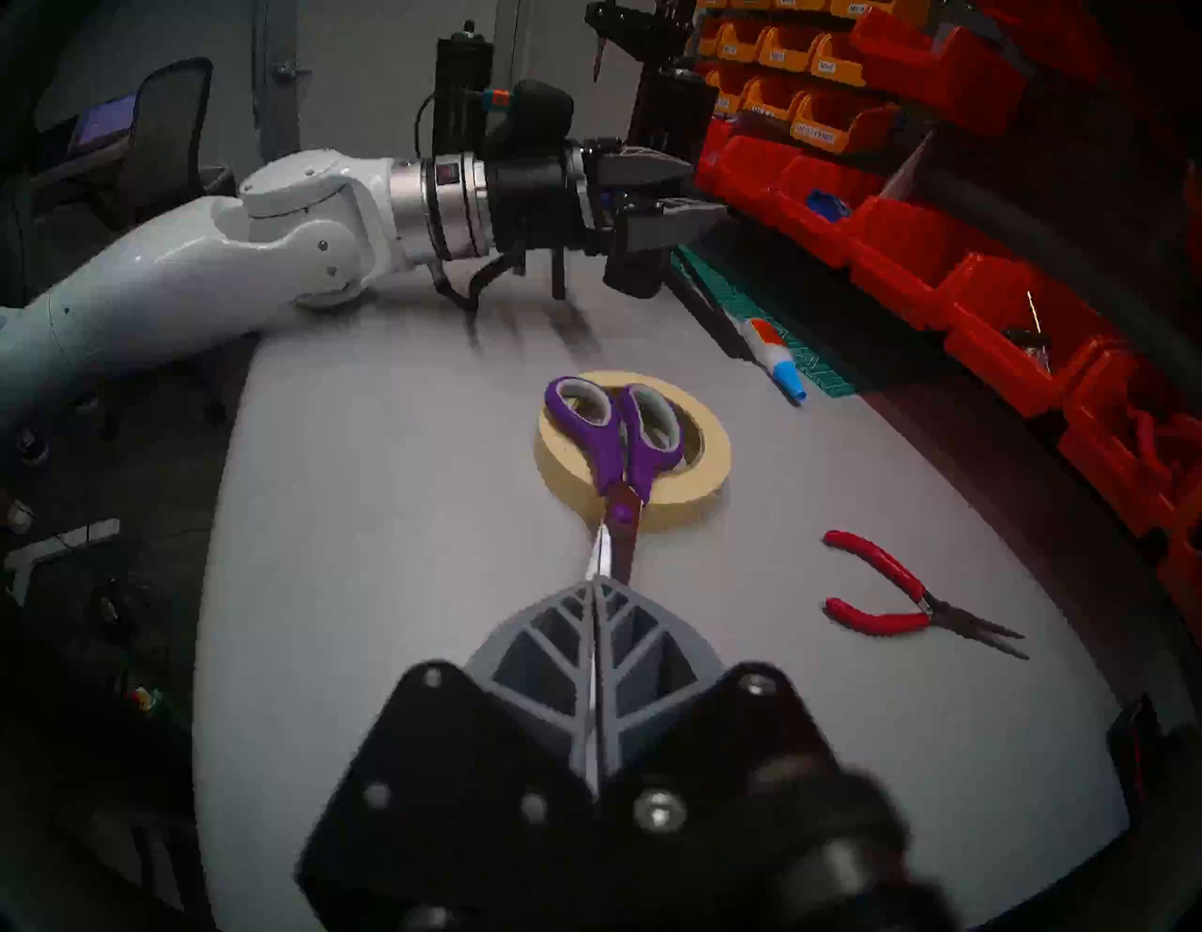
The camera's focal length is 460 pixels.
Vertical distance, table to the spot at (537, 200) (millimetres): 103
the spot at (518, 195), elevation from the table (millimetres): 104
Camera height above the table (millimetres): 189
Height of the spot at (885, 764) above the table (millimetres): 0
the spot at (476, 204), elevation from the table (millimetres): 95
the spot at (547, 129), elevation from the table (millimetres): 146
